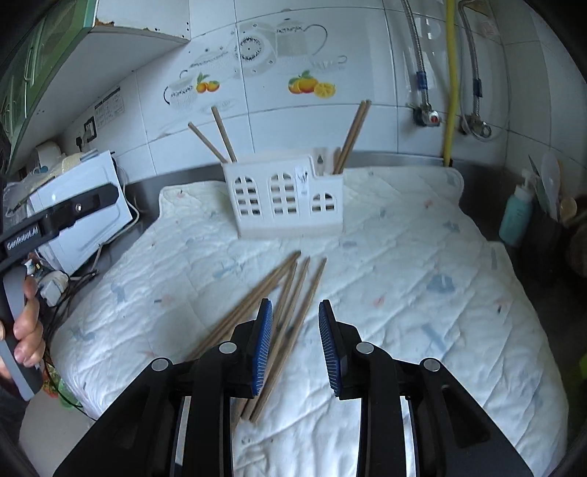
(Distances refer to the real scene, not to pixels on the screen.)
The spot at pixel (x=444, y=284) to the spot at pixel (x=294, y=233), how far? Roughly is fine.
0.25 m

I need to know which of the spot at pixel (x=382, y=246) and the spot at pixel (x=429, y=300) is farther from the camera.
the spot at pixel (x=382, y=246)

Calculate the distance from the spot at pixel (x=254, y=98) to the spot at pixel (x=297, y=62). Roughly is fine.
0.13 m

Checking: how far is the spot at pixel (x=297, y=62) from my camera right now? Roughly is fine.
0.36 m

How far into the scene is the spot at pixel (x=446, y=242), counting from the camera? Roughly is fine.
0.32 m

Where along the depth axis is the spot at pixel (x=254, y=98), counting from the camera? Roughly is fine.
0.42 m

